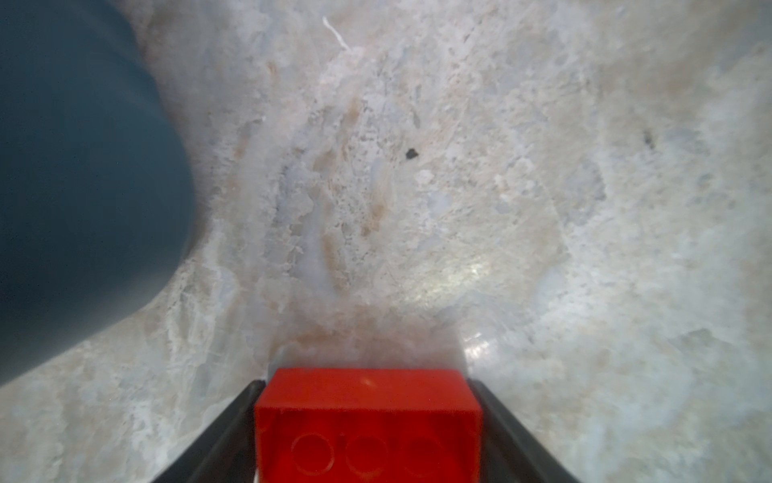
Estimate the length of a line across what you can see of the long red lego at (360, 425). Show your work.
Actual span ~ 6.4 cm
Edge pixels: (255, 425), (481, 425)
Apparent span = 481 - 255 = 226 px
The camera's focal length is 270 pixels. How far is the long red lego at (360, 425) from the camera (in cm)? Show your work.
Depth = focal length * actual span / apparent span = 270 * 6.4 / 226 = 7.6 cm
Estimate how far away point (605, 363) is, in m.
0.097
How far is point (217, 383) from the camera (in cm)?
10.2
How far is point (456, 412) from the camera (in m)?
0.076
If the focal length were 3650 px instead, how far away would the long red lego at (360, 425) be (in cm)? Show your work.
Depth = focal length * actual span / apparent span = 3650 * 6.4 / 226 = 103.4 cm
